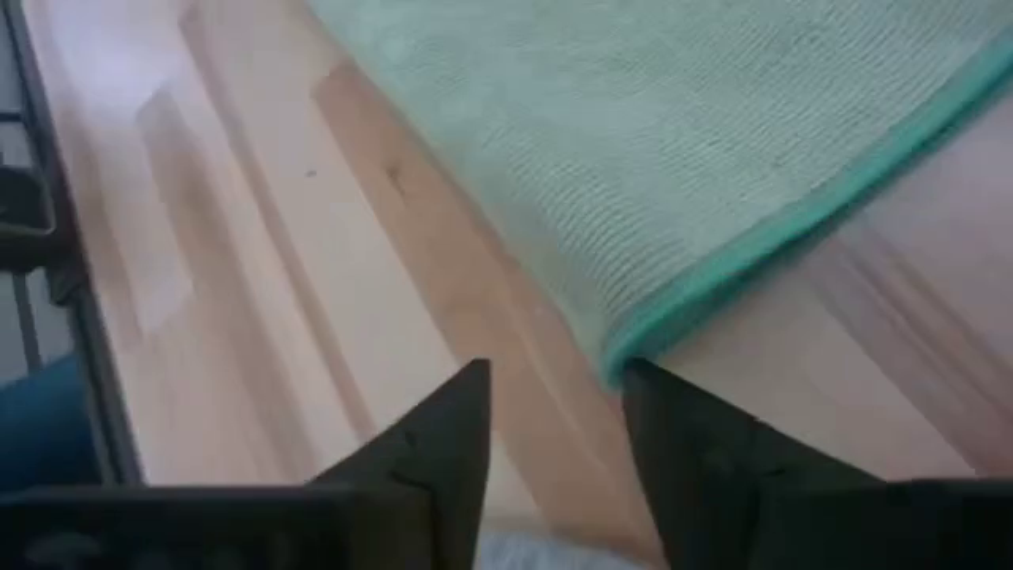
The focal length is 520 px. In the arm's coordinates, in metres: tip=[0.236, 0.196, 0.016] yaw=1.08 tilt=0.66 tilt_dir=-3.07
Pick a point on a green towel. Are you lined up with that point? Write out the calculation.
Green towel: pixel (656, 132)
Going straight down, the gripper lands at: (596, 378)
Offset right in the picture ≈ 0.020 m
Offset up in the picture ≈ 0.064 m
Picture right, in the arm's axes = (cos(yaw), sin(yaw)) = (cos(1.08), sin(1.08)) = (0.471, 0.882)
Picture up, in the arm's axes = (-sin(yaw), cos(yaw)) = (-0.882, 0.471)
Move = offset right × picture right + offset up × picture up = 0.020 × (0.471, 0.882) + 0.064 × (-0.882, 0.471) = (-0.047, 0.048) m
New position = tip + move = (0.236, 0.196) + (-0.047, 0.048) = (0.189, 0.244) m
Distance to move = √((-0.047)² + 0.048²) = 0.067 m
Lined up (within 0.02 m)? 0.067 ≥ 0.02, so no
